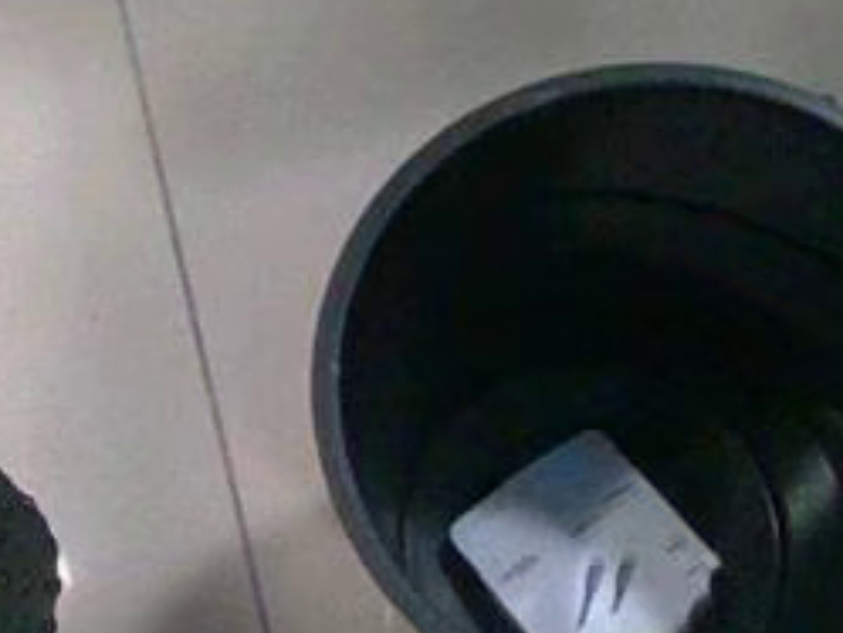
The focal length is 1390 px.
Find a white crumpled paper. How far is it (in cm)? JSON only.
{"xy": [587, 560], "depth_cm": 68.1}
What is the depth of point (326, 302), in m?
0.477
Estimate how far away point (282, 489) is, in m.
0.723
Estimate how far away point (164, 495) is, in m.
0.723
